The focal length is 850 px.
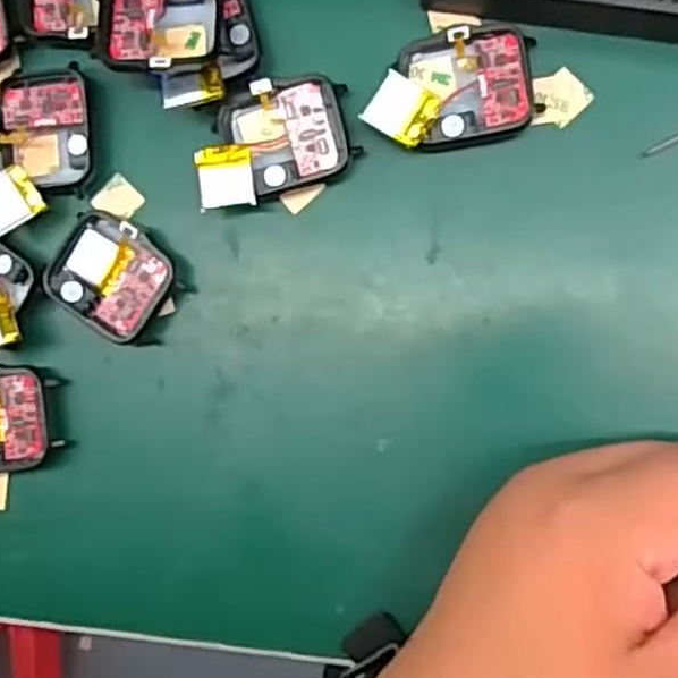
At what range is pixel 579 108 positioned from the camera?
0.29m

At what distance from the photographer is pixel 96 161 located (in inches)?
12.08

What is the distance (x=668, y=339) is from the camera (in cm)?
28.3

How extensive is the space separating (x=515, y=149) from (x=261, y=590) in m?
0.18

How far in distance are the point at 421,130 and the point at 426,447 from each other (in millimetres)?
108

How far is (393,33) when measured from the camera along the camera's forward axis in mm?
300

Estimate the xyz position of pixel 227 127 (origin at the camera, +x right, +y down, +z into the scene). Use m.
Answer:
(-0.039, -0.075, 0.299)

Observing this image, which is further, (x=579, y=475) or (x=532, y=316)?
(x=532, y=316)

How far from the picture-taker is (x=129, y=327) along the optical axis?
302 mm

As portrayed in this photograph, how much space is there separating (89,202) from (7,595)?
0.15 meters

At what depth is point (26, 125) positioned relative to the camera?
30.9cm

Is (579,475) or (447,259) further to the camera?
(447,259)

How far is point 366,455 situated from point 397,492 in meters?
0.02

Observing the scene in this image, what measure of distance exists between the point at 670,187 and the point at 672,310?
0.04 metres

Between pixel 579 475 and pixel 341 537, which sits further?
pixel 341 537

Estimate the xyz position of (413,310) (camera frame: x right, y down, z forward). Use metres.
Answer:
(0.026, -0.010, 0.295)

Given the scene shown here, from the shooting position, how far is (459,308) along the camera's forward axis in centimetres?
29.3

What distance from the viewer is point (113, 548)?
1.015 feet

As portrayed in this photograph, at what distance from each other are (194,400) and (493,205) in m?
0.13

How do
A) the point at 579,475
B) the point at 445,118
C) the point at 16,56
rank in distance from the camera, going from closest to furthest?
the point at 579,475
the point at 445,118
the point at 16,56

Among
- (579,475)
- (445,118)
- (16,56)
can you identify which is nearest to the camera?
(579,475)

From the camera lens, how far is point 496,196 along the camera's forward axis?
11.44 inches

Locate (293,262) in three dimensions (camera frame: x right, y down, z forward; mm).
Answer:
(-16, -27, 302)
